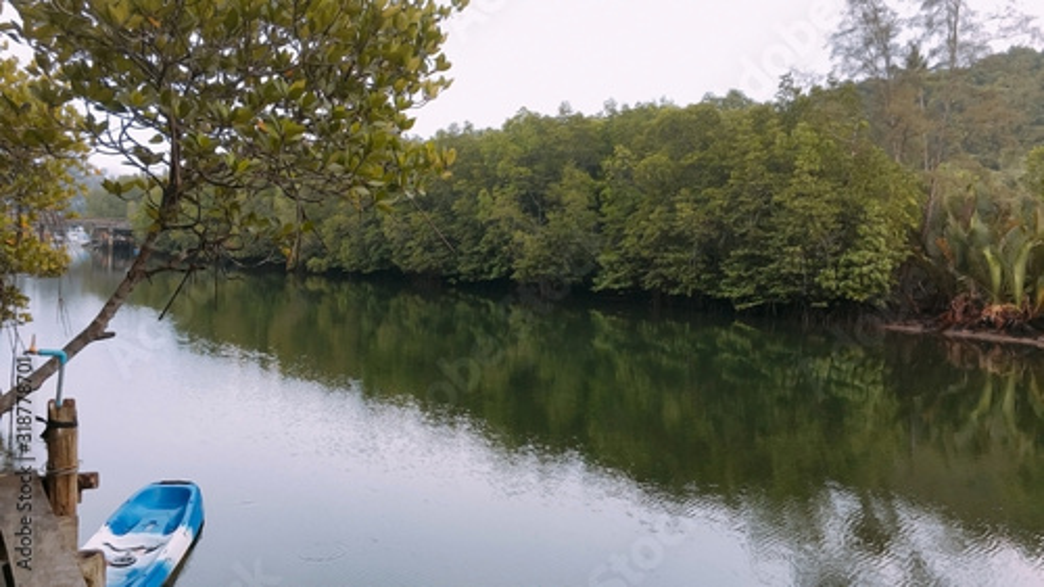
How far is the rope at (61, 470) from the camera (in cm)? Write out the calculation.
Endpoints: (45, 469), (79, 470)
True span ≈ 13.9 cm
Apparent span = √((79 - 45)² + (470 - 469)²) = 34 px
Focal length ≈ 780 px
Distance from the camera = focal length × true span / apparent span = 780 × 13.9 / 34 = 318.9 cm
